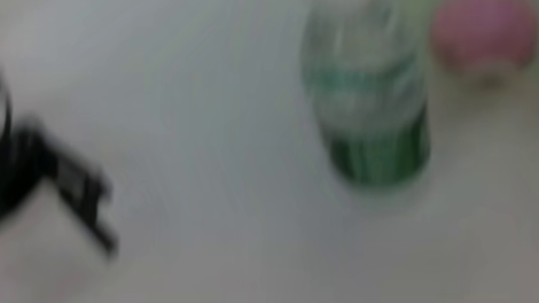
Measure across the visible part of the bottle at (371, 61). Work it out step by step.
True size ≈ 5.9 cm
Edge pixels: (303, 85), (416, 47)
Apparent size = √((416 - 303)² + (85 - 47)²) = 119 px
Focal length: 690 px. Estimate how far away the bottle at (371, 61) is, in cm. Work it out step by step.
Distance from the camera = focal length · true size / apparent size = 690 · 5.9 / 119 = 34.2 cm
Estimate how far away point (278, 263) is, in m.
0.395
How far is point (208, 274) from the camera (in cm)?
39.9
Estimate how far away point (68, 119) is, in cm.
51.4
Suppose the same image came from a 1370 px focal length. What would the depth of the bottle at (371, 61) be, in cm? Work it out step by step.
Distance from the camera = focal length · true size / apparent size = 1370 · 5.9 / 119 = 67.9 cm
